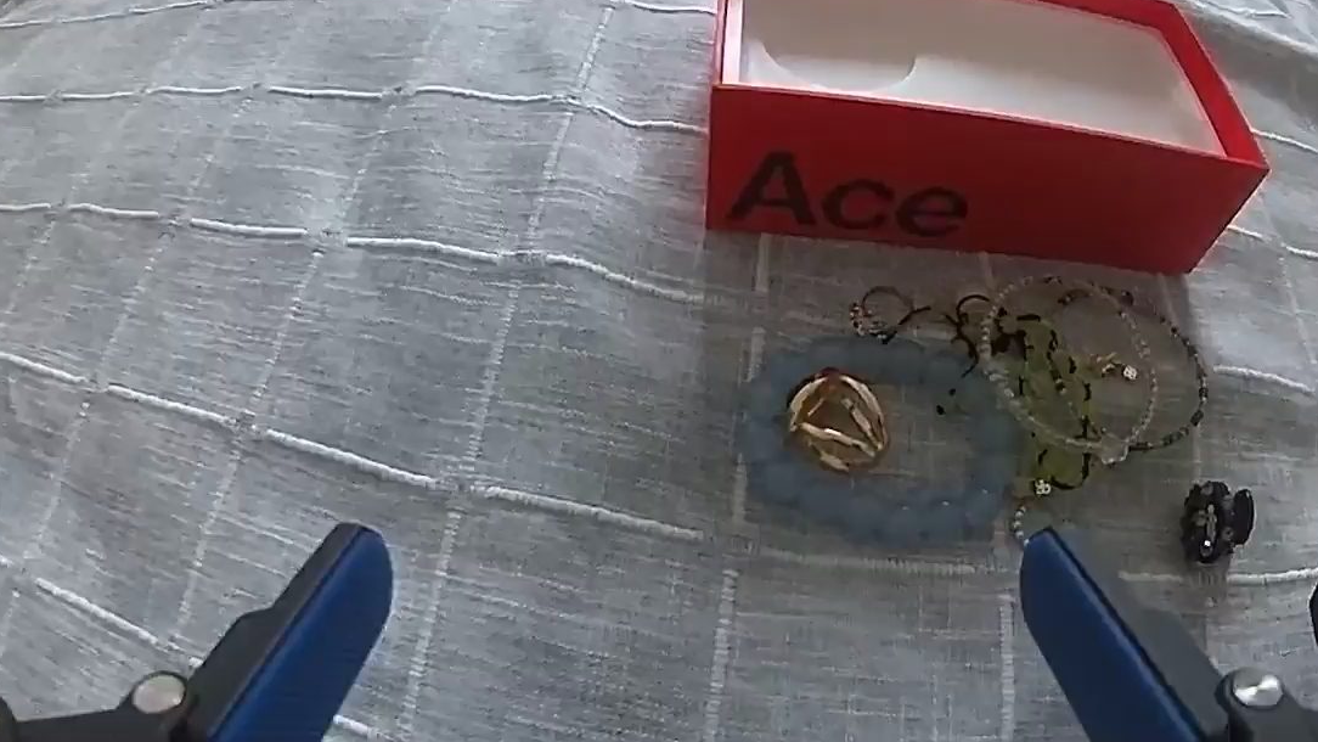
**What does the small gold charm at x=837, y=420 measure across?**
2.9 cm wide.

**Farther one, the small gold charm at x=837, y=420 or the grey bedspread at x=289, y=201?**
The grey bedspread.

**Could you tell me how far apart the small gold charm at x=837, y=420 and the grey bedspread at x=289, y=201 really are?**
roughly 19.6 cm

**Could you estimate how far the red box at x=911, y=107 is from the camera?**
Its depth is about 18.4 cm.

